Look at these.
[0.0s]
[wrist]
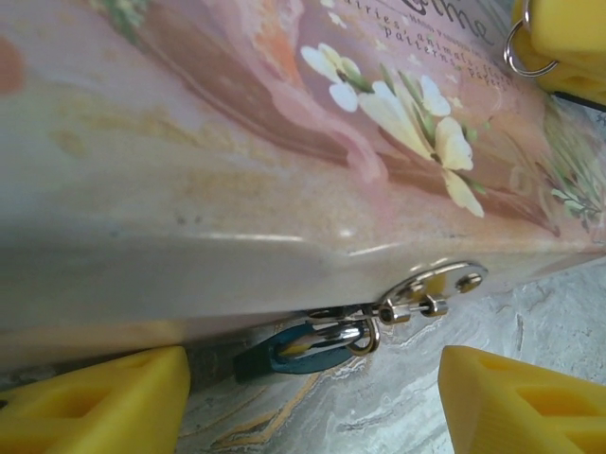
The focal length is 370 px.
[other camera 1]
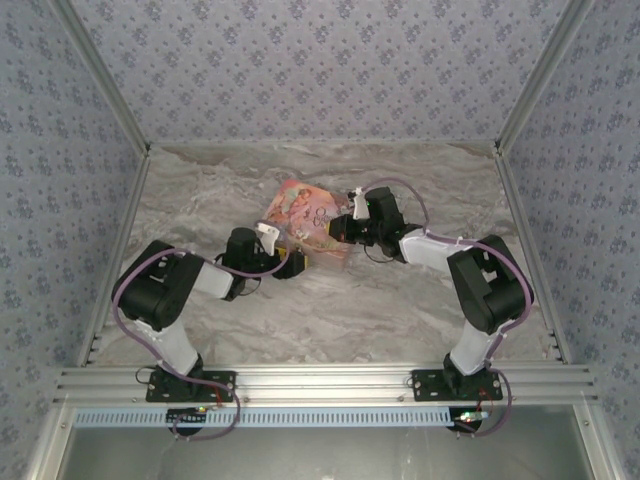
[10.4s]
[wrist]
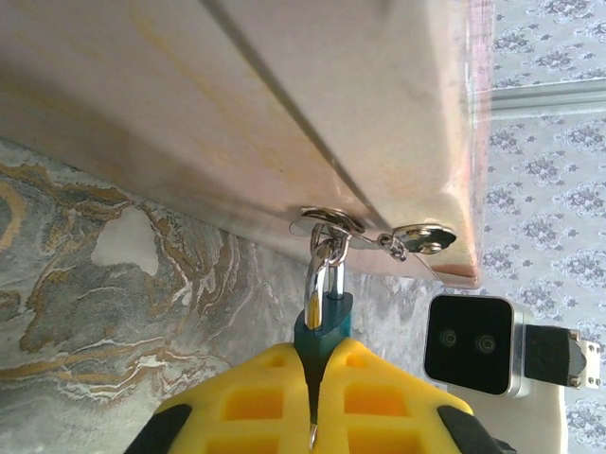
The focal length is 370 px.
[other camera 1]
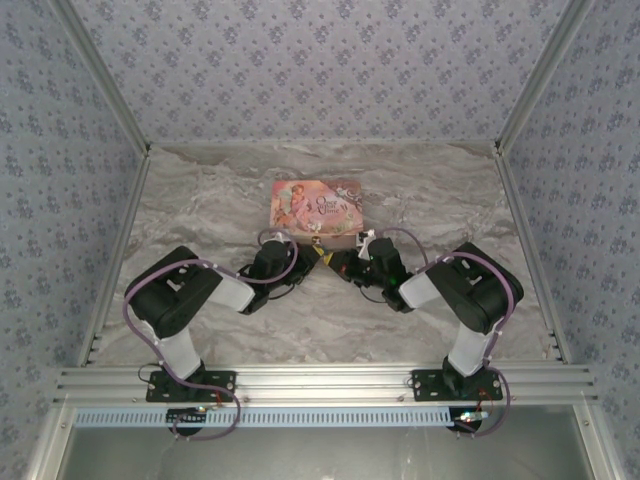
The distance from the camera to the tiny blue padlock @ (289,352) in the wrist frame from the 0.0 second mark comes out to 9cm.
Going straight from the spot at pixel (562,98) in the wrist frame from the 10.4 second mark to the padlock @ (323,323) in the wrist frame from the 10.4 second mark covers 76cm.
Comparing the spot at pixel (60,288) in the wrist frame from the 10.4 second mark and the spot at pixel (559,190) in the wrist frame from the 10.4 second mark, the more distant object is the spot at pixel (559,190) in the wrist frame from the 10.4 second mark.
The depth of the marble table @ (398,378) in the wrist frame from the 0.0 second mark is 15cm.
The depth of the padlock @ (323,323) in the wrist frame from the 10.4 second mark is 9cm.
